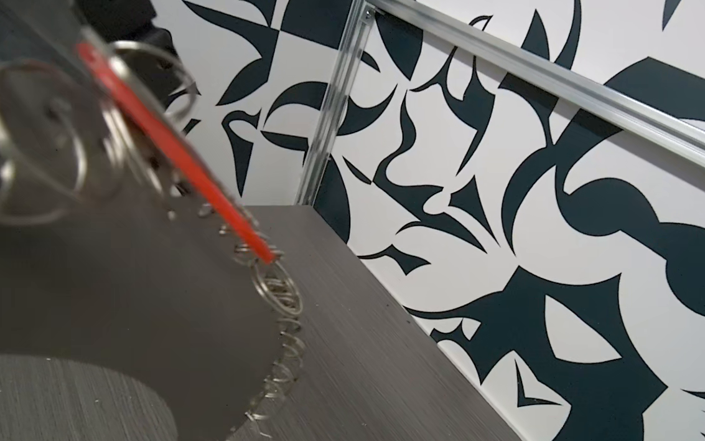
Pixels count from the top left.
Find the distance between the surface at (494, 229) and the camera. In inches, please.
25.1 in

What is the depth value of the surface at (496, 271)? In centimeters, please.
63.2 cm

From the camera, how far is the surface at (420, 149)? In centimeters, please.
74.7 cm

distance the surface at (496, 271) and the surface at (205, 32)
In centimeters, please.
57.3 cm

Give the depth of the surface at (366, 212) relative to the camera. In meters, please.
0.843 m

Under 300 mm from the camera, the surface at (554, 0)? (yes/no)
no

